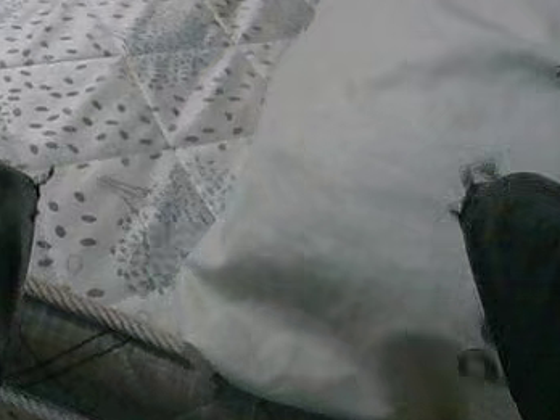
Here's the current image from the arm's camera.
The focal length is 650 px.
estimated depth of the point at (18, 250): 9 centimetres
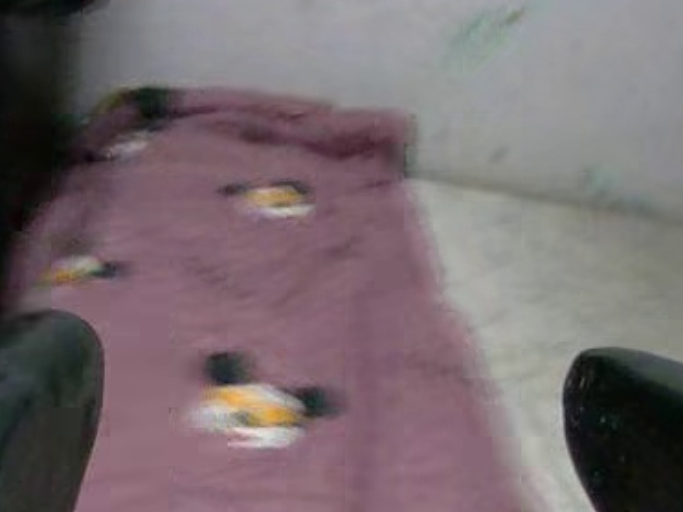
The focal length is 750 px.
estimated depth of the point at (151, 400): 65 centimetres
